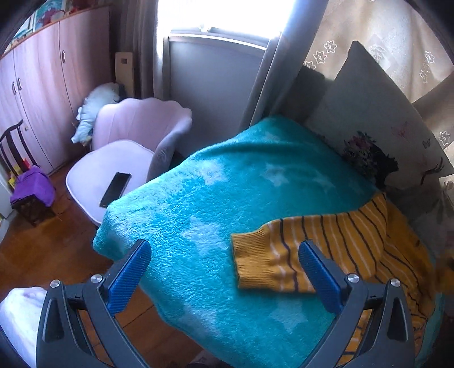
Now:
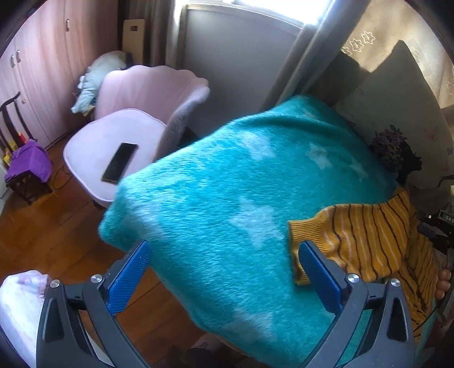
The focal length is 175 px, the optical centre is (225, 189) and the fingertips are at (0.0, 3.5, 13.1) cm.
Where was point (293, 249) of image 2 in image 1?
[236, 258]
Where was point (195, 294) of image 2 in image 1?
[155, 290]
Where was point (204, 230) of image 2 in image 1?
[160, 241]
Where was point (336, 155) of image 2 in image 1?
[296, 171]
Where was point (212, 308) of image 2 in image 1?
[168, 302]
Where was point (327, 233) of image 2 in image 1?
[274, 244]
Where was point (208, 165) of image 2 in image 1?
[168, 192]
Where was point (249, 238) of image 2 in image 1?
[196, 248]
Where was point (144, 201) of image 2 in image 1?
[121, 220]
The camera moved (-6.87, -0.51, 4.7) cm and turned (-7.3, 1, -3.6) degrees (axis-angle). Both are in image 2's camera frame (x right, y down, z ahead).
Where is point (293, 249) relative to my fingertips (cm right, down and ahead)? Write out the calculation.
Same point in image 1: (236, 258)
Lens distortion: too large to triangulate
Depth ≈ 17.0 cm
Right of the camera ≈ 7.3 cm
Down from the camera ≈ 6.5 cm
Offset = (right, down, depth) - fingertips = (7.3, 6.5, 17.0) - (0.0, 3.5, 13.1) = (7.3, 3.0, 3.9) cm
Between the fingers? no
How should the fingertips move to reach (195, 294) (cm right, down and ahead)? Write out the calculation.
Same point in image 1: (155, 290)
Lens distortion: too large to triangulate
Depth ≈ 14.4 cm
Right of the camera ≈ -2.9 cm
Down from the camera ≈ 10.1 cm
Offset = (right, down, depth) - fingertips = (-2.9, 10.1, 14.4) - (0.0, 3.5, 13.1) = (-2.9, 6.6, 1.3) cm
Between the fingers? no
